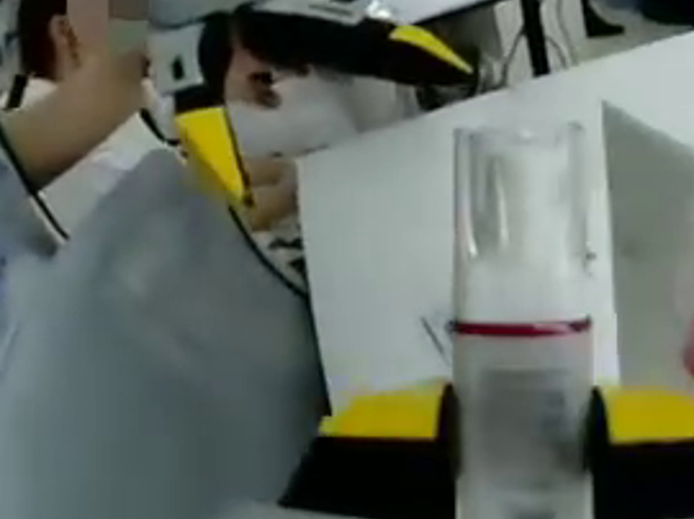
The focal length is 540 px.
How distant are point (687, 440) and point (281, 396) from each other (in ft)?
1.040

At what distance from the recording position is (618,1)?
115.31 inches

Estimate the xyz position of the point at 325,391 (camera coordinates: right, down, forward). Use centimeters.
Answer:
(-2.1, 9.9, 40.4)

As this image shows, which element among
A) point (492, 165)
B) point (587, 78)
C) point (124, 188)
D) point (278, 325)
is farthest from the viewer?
point (587, 78)

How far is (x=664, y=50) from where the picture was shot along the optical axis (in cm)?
63.2

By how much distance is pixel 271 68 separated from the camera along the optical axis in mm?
294

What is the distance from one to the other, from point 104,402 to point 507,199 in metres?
0.267

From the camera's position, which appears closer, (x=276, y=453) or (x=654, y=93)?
(x=276, y=453)

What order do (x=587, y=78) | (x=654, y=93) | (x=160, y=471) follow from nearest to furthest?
(x=160, y=471)
(x=654, y=93)
(x=587, y=78)

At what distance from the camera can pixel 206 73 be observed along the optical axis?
0.260m

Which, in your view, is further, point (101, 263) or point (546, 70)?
point (546, 70)

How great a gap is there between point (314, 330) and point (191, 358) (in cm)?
12.7

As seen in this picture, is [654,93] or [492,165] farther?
[654,93]

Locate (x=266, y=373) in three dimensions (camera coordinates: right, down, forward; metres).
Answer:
(-0.061, 0.081, 0.378)

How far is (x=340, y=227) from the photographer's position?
1.743 ft

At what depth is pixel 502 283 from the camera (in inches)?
3.89

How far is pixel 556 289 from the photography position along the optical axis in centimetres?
9.7

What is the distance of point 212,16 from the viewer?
26.2 cm

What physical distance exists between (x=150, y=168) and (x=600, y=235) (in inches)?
13.84

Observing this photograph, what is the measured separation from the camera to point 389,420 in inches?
4.02

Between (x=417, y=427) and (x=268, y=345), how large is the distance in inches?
12.14

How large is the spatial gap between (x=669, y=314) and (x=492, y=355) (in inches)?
3.95

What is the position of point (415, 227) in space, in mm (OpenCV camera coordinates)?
(62, -29, 488)
